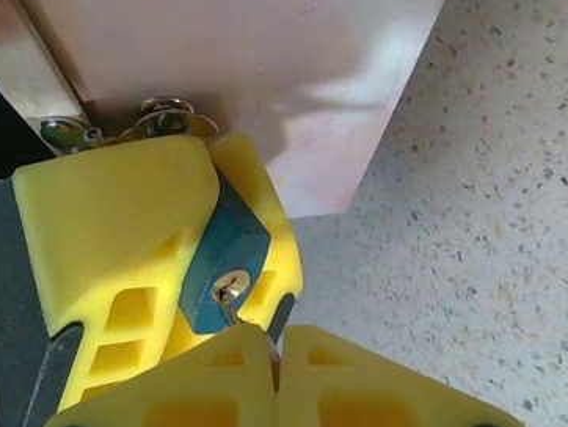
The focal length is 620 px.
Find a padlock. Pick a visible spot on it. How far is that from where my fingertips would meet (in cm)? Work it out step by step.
Where the fingertips would meet: at (278, 360), depth ~ 9.3 cm
Padlock: at (231, 258), depth ~ 10.8 cm
Ahead = object depth - fingertip depth = 10.8 - 9.3 = 1.5 cm
Right of the fingertips ~ -0.8 cm
Down from the fingertips ~ -1.3 cm
Total distance = sqrt(ahead**2 + right**2 + down**2) = sqrt(1.5**2 + (-0.8)**2 + (-1.3)**2) = 2.1 cm
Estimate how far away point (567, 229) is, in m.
0.157
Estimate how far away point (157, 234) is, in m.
0.106
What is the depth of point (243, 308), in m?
0.130
